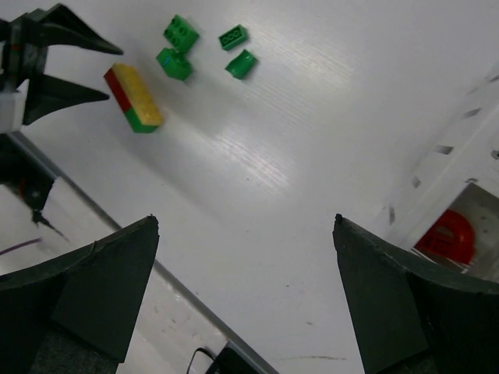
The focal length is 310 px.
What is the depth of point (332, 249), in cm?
35.5
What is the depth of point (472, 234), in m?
0.272
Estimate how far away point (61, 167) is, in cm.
53.2
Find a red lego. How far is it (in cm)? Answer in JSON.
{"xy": [118, 88], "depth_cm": 41.5}
